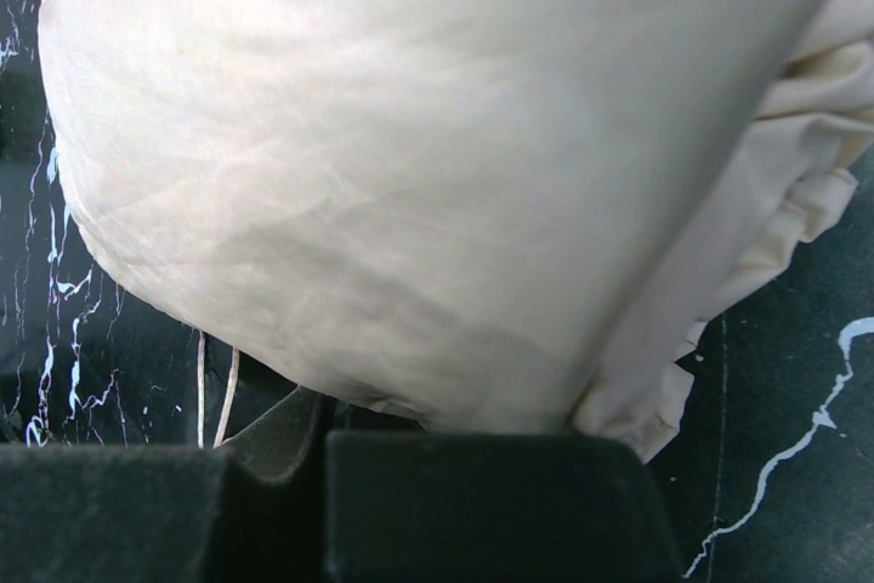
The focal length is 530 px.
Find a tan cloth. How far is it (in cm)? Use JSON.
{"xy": [392, 182], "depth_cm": 7.5}
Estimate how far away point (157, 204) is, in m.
0.097
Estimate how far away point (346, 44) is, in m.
0.072
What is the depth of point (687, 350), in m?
0.098
